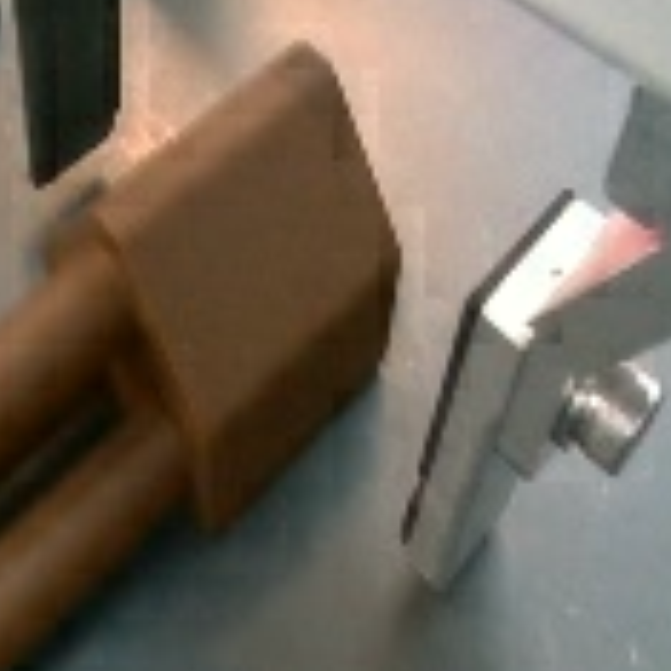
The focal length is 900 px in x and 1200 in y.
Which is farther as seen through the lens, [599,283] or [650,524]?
[650,524]

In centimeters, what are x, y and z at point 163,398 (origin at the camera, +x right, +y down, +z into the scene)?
(-2.4, 0.7, 12.5)

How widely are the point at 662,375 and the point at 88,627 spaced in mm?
101

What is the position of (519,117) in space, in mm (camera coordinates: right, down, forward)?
(36, -32, 195)

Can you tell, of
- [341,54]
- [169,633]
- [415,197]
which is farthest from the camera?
[341,54]

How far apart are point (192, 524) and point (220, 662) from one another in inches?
0.73

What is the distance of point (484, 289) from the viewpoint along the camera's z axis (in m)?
0.113

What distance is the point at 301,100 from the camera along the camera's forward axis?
13.4 cm

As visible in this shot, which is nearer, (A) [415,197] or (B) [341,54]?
(A) [415,197]

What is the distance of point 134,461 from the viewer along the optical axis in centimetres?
12.4

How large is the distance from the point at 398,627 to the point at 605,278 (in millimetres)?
51

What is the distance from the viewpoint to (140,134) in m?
0.184

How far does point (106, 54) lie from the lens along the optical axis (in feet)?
0.546

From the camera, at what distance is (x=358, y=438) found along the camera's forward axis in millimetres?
150

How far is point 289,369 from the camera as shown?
131mm

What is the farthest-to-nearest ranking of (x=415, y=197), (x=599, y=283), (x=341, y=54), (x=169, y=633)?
1. (x=341, y=54)
2. (x=415, y=197)
3. (x=169, y=633)
4. (x=599, y=283)

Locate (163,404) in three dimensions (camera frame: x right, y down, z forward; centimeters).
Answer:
(-2.5, 0.7, 12.6)

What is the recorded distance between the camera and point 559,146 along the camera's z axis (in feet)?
0.627

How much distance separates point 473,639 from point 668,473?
0.134 ft

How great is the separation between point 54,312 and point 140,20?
0.333 feet

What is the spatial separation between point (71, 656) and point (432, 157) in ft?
0.339

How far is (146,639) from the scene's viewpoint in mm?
128
